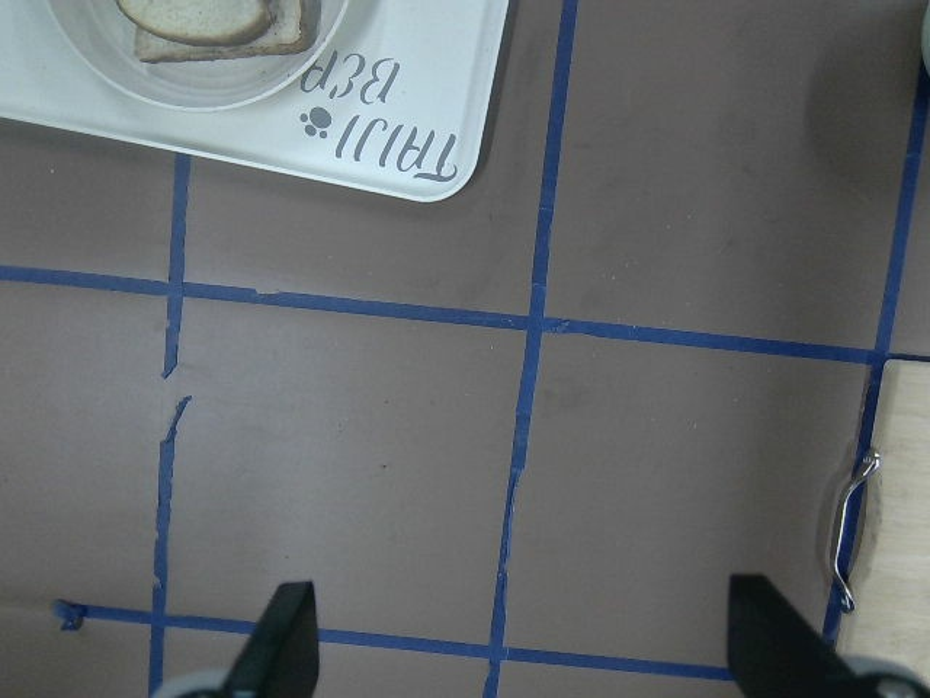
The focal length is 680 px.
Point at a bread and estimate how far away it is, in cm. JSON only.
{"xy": [169, 25], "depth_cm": 40.7}
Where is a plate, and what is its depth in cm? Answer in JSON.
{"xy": [98, 29], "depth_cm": 43.9}
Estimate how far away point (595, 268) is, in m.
0.455
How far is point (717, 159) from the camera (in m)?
0.446
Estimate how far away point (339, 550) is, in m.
0.478
